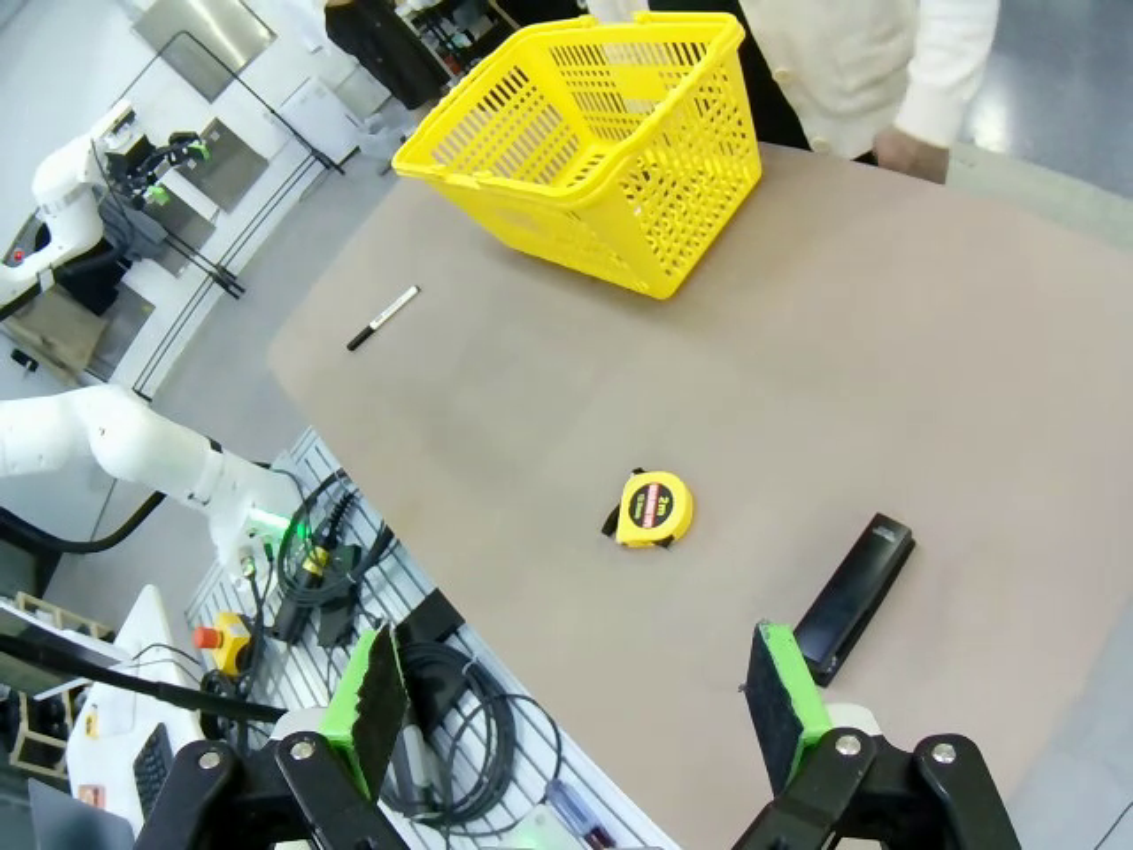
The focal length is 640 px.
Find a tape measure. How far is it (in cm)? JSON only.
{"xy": [655, 512], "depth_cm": 49.7}
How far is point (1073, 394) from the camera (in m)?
0.37
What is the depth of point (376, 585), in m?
0.86
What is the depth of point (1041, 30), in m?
1.53
